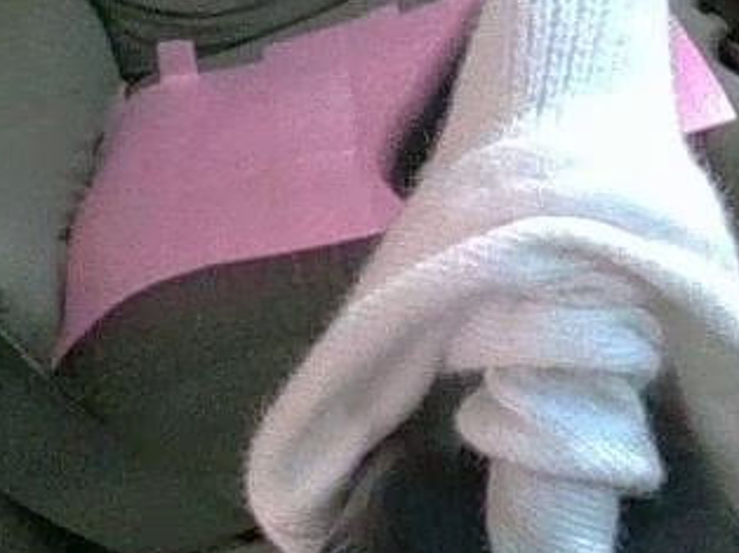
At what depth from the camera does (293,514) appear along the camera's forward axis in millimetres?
83

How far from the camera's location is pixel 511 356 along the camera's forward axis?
67mm

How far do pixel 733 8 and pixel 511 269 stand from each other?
15.1cm

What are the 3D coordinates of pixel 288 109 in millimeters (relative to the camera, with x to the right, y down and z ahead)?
(-71, -148, 881)

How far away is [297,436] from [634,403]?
2.7 cm

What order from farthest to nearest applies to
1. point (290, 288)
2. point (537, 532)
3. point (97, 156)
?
point (97, 156) > point (290, 288) > point (537, 532)

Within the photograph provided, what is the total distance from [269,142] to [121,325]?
8.27 inches

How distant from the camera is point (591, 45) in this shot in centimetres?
7.3

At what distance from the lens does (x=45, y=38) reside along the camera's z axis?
1.004 meters

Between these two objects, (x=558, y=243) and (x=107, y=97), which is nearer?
(x=558, y=243)

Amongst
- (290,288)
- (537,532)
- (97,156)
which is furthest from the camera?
(97,156)

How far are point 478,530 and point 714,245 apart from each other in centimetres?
2.6

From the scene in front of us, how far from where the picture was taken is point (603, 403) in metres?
0.067

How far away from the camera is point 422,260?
6.9cm

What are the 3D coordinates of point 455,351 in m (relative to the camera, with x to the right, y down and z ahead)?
(0.006, 0.006, 0.071)

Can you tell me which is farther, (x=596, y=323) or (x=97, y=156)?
(x=97, y=156)

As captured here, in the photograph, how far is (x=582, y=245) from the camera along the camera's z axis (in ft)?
0.210

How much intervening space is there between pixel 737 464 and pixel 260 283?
670 mm

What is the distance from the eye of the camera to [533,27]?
7.4 centimetres

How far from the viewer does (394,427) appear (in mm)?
76

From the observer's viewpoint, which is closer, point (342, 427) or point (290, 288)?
point (342, 427)

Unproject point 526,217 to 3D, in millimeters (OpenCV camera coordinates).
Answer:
(11, -4, 66)

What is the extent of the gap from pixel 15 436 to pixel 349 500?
0.844 meters
